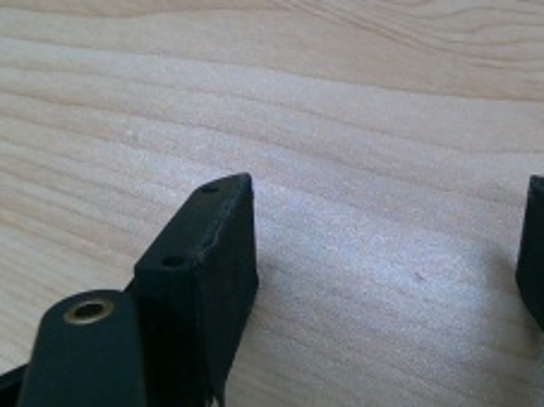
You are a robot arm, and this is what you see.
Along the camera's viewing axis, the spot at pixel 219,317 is 7.6 centimetres out.
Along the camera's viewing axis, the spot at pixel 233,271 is 8.3 centimetres out.
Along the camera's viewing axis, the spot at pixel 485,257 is 10.5 centimetres out.
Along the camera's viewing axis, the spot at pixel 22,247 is 12.0 centimetres out.
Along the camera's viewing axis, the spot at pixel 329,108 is 12.9 centimetres out.
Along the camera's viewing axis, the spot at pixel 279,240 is 11.3 centimetres out.
